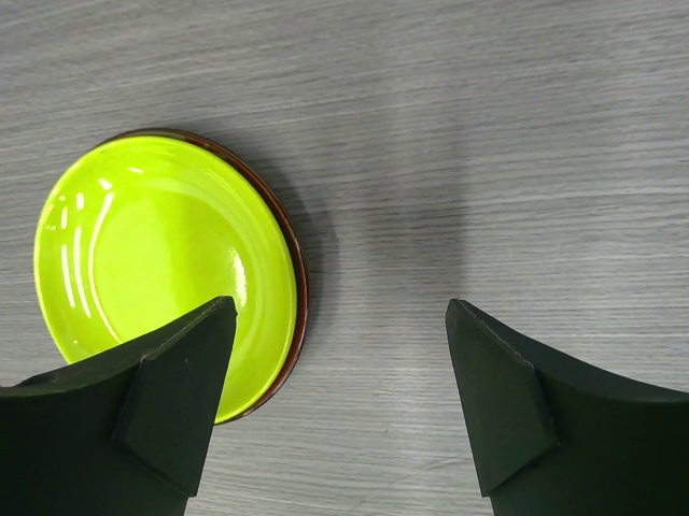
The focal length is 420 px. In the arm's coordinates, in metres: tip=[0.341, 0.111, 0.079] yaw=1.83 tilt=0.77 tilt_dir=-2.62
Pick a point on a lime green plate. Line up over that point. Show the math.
Lime green plate: pixel (152, 230)
Spot straight below the gripper: (371, 277)
Gap right in the picture ≈ -0.115 m
Gap up in the picture ≈ 0.021 m
Picture right, in the arm's axes = (cos(yaw), sin(yaw)) = (cos(1.83), sin(1.83)) = (-0.256, 0.967)
Picture up, in the arm's axes = (-sin(yaw), cos(yaw)) = (-0.967, -0.256)
Move = gap right · picture right + gap up · picture up = -0.115 · (-0.256, 0.967) + 0.021 · (-0.967, -0.256) = (0.009, -0.117) m
Target = tip + move = (0.341, 0.111) + (0.009, -0.117) = (0.350, -0.006) m
Length of the move = √(0.009² + (-0.117)²) = 0.117 m
Lined up to begin with (within 0.02 m)? 0.117 ≥ 0.02, so no
